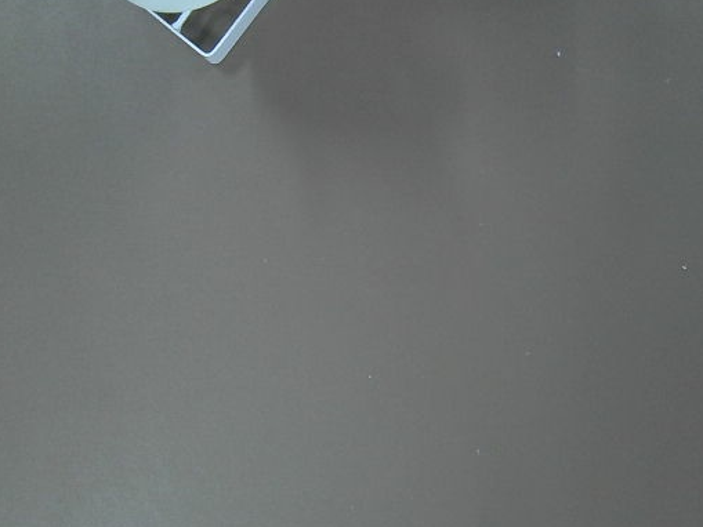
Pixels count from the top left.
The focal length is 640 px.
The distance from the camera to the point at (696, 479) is 34 cm.
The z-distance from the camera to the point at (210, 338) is 36 cm.
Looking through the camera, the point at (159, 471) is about 37 cm away.
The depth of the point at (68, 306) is 37 cm.
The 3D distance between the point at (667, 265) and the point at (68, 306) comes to 33 cm.
